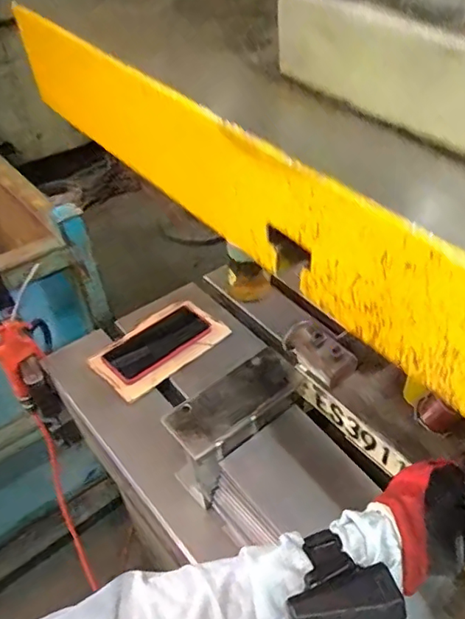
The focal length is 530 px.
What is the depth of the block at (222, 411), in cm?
62.9
